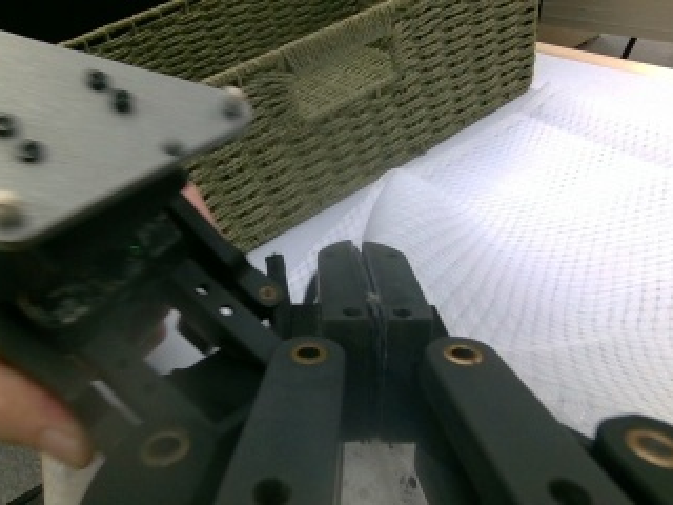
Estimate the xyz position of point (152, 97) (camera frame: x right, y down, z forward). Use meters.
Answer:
(-0.045, -0.038, 0.109)

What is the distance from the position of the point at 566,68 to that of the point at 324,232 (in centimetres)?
28.4

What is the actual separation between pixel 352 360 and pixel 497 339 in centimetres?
17.8

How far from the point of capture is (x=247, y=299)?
15.3 cm

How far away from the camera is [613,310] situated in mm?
238

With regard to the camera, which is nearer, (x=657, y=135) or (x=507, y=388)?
(x=507, y=388)

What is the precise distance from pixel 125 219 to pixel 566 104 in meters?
0.373

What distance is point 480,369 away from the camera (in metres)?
0.068

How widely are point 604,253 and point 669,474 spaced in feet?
0.800

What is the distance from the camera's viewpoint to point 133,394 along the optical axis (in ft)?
0.402

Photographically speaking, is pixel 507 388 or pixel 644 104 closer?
pixel 507 388

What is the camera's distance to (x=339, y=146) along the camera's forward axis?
1.085ft

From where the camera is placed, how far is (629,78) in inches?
15.36

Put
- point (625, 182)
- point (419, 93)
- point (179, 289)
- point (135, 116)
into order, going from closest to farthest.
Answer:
point (135, 116) < point (179, 289) < point (625, 182) < point (419, 93)

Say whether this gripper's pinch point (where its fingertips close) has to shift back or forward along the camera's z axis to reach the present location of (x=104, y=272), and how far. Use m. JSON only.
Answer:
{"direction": "forward", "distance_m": 0.021}

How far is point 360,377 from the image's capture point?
81mm

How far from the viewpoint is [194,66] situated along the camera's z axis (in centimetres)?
48.4

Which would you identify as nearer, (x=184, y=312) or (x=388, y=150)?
(x=184, y=312)

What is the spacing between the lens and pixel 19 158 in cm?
9.1

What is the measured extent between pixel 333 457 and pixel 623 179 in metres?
0.324

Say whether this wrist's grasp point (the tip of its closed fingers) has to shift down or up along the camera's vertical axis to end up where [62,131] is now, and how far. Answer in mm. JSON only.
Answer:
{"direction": "up", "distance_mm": 33}

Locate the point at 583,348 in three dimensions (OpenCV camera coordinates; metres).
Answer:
(0.120, 0.046, 0.226)

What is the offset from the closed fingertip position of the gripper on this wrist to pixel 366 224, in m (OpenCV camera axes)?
(0.018, -0.027, 0.215)

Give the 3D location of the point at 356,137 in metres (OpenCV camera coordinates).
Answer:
(0.014, -0.084, 0.335)

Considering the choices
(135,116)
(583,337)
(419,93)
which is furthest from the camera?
(419,93)

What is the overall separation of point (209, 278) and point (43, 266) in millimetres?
47

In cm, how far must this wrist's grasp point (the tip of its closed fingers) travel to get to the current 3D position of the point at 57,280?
8.5
